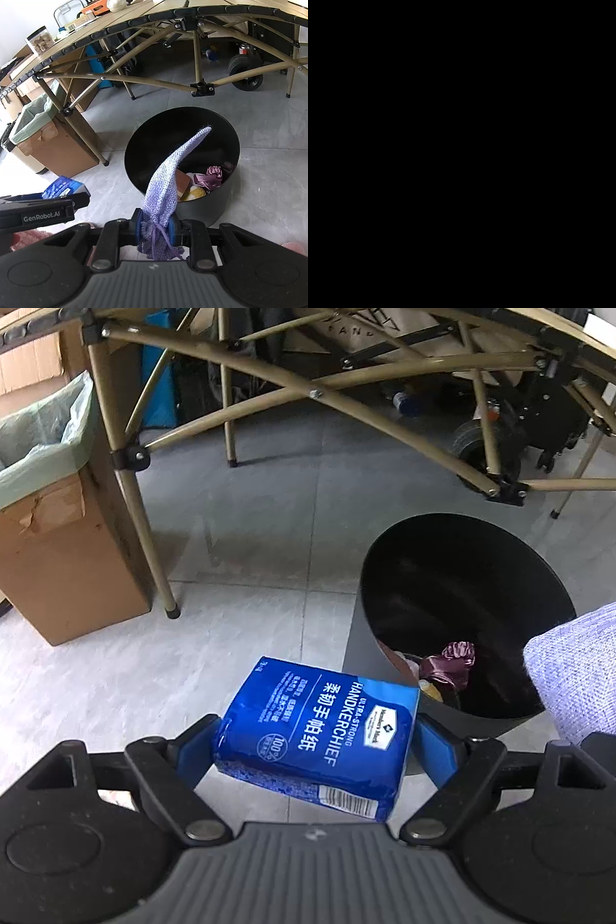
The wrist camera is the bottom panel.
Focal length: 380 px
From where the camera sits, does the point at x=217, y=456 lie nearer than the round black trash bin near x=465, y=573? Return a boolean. False
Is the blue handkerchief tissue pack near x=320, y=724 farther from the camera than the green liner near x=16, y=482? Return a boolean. False
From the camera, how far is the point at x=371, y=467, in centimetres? 84.7cm
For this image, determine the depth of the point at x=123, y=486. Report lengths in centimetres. 37.1cm
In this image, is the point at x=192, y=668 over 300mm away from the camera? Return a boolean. True
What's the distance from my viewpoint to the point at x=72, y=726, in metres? 0.484m
